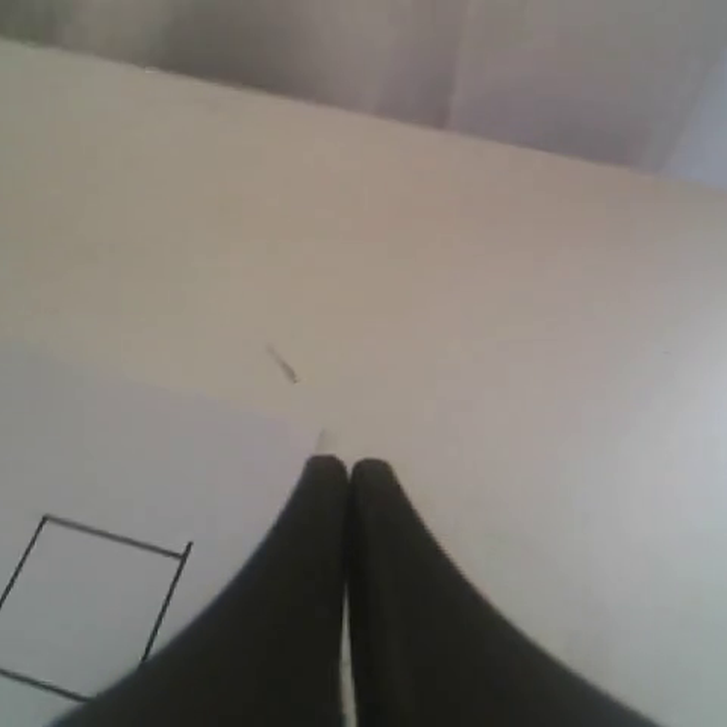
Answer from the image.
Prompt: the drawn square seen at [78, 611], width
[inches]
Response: 3.4 inches

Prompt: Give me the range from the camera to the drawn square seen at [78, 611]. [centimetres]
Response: 40.4 centimetres

